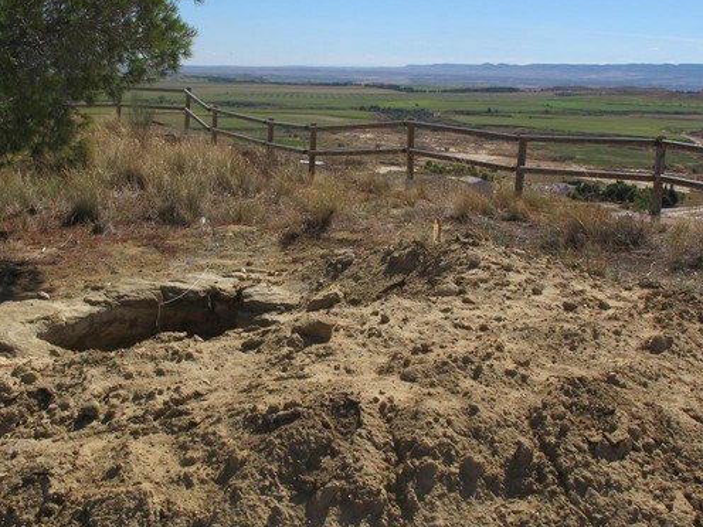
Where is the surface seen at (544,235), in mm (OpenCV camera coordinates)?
(2149, -304, 11104)

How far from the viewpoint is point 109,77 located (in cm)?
910

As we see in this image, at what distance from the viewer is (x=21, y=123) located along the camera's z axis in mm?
8729

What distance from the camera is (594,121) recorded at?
54858 millimetres

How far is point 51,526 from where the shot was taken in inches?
186

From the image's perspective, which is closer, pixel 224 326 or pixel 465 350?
pixel 465 350

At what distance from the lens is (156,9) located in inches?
341

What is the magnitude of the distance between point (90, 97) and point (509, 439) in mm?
5850

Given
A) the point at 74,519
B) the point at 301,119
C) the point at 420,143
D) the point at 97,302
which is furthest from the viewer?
the point at 301,119

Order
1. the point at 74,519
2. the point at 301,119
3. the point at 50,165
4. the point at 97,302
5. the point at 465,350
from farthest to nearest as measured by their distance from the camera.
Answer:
the point at 301,119 > the point at 50,165 > the point at 97,302 > the point at 465,350 > the point at 74,519

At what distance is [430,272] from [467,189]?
679 cm

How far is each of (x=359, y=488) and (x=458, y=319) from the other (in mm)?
1851

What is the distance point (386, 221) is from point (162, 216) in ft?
8.62

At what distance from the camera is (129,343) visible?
8.21 m

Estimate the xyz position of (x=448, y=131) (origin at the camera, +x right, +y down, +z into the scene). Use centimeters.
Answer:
(143, -195, 1470)

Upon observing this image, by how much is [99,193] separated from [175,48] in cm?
280

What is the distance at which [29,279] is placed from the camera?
30.3 feet

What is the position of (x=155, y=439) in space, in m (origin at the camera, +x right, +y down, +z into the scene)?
(-1.05, 0.94, 5.23)

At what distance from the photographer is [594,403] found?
5.21m

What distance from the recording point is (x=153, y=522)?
4.63m

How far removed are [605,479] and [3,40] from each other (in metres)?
6.11

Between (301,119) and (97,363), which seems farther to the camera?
(301,119)

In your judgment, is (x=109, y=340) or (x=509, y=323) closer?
(x=509, y=323)
